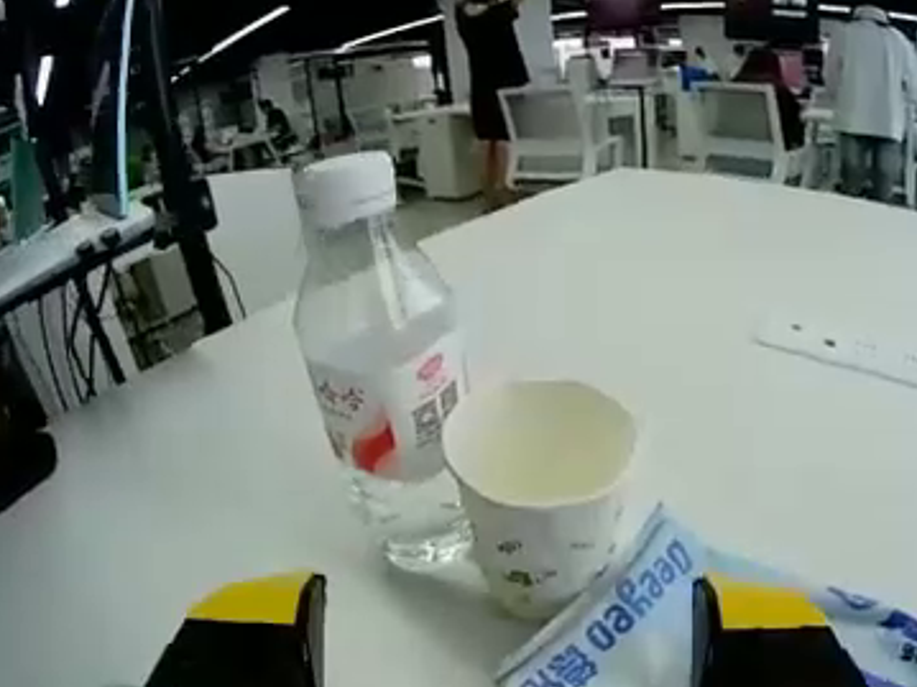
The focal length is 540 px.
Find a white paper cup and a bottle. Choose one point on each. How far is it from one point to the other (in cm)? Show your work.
White paper cup: pixel (537, 450), depth ≈ 18.6 cm
Bottle: pixel (379, 335), depth ≈ 17.7 cm
Gap in the image plane ≈ 6.7 cm
Depth gap = 18.6 − 17.7 = 0.9 cm
Total distance = √(gap in the image plane² + depth gap²) = √(6.7² + 0.9²) = 6.8 cm
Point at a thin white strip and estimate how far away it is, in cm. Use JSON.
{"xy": [282, 11], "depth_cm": 455.4}
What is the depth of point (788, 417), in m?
0.29
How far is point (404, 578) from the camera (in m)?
0.23
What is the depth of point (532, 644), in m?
0.17
